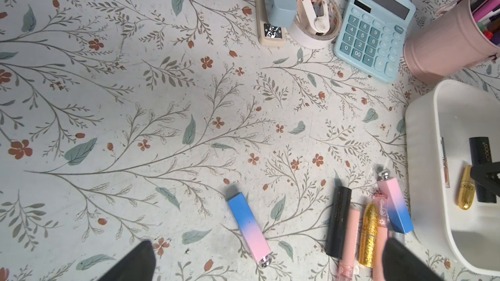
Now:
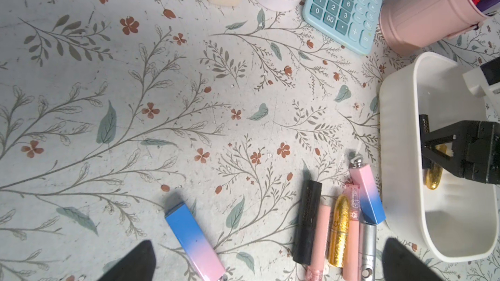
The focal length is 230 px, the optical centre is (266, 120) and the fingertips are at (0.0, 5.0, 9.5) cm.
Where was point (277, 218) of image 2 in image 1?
[312, 217]
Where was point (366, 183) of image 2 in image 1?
[393, 195]
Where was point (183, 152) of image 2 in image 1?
[239, 155]
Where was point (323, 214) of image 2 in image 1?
[353, 217]
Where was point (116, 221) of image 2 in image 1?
[192, 201]
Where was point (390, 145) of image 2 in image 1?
[415, 162]
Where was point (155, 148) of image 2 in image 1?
[220, 150]
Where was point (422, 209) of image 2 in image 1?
[447, 222]
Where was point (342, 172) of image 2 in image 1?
[371, 184]
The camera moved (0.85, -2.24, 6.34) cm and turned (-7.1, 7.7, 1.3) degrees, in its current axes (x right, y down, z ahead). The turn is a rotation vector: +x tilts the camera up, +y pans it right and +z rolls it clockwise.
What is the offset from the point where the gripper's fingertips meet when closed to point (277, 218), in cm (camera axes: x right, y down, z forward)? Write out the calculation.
Same point in image 1: (312, 217)
Lens distortion: small
Without the rotation = (312, 217) rotated by (7.1, -7.7, -1.3) degrees = (281, 183)
Shift in y = 183 - 218 = -35 px
Pixels from centre = 183 - 120 = 63 px
Depth = (focal length * move down - pixels from centre * move ahead) / shift = (230 * (-2.24) - 63 * 6.34) / (-35) = (-515.2 - 399.42) / (-35) = -914.62 / (-35) = 26.1 cm
Right of the camera: about 1.3 cm
Down from the camera: about 10.5 cm
Offset = (right, down, depth) - fingertips = (1.3, 10.5, 26.1) - (0.0, 5.0, 9.5) = (1.3, 5.5, 16.6) cm
If I closed now, would that point be between the fingertips? no
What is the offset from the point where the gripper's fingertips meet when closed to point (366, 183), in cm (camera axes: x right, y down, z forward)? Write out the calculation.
Same point in image 1: (393, 195)
Lens distortion: small, but non-square pixels can throw off triangulation
Depth by eye: about 28.8 cm
Right of the camera: about 12.5 cm
Down from the camera: about 7.4 cm
Offset = (right, down, depth) - fingertips = (12.5, 7.4, 28.8) - (0.0, 5.0, 9.5) = (12.5, 2.4, 19.3) cm
If I closed now, would that point be between the fingertips? no
